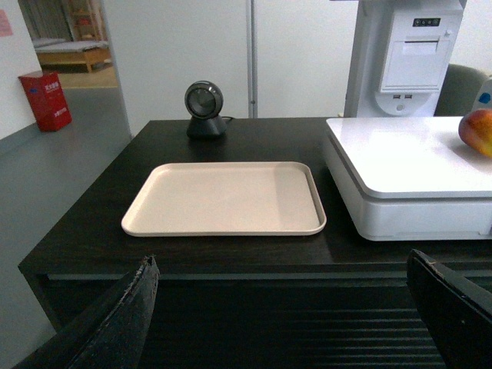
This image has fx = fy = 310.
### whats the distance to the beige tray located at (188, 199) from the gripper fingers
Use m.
Around 0.435 metres.

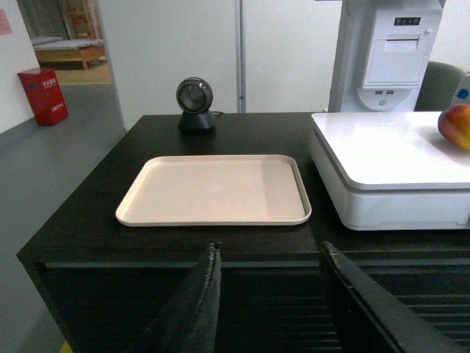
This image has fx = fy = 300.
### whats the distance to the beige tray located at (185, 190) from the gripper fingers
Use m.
Around 0.436 metres.

